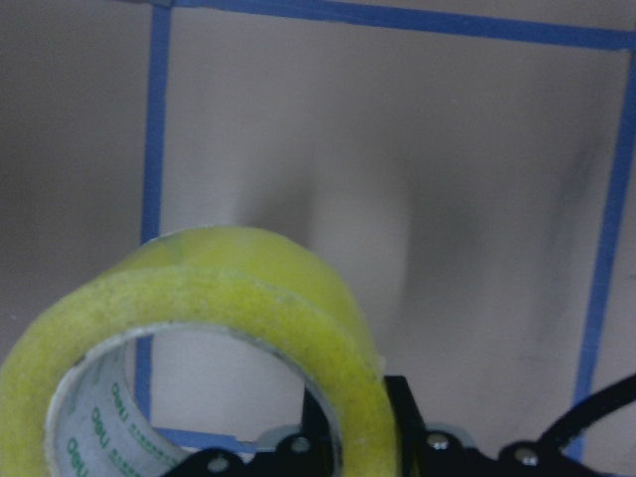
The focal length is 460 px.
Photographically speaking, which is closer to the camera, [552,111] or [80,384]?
[80,384]

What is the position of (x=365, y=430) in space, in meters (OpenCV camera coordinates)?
(0.012, 0.051, 0.124)

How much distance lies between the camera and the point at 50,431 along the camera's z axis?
0.120m

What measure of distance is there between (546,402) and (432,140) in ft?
0.510

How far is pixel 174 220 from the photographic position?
242 mm

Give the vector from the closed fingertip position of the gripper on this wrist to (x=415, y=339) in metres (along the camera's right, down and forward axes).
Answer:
(0.040, -0.004, 0.088)

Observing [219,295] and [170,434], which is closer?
[219,295]

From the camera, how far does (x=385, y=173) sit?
0.775ft

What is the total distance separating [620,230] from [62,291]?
0.976ft

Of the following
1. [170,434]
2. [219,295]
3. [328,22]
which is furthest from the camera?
[170,434]

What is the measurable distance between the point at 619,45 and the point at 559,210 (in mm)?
84

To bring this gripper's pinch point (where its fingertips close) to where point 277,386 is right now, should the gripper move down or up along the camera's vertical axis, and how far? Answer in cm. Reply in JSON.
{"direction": "down", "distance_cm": 2.3}

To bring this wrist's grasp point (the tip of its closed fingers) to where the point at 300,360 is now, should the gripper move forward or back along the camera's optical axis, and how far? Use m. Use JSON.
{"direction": "back", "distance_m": 0.043}

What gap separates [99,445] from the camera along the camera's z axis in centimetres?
14.4

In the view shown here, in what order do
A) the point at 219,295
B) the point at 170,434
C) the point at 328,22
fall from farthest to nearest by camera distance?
the point at 170,434, the point at 328,22, the point at 219,295

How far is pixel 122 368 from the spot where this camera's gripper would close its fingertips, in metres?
0.087

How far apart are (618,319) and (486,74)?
147 millimetres

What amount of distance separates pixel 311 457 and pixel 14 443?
7.9 centimetres

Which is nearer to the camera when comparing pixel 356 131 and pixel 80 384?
pixel 80 384

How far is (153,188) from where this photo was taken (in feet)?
0.789

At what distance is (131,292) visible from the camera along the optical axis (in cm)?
11.5

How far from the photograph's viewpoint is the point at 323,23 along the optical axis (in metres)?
0.227

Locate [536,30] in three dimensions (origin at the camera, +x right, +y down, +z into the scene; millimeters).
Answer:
(106, -103, 224)

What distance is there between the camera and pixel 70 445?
0.425ft

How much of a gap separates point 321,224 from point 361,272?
0.109 feet

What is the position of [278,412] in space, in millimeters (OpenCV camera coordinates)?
(-23, 96, 256)

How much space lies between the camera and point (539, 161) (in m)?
0.233
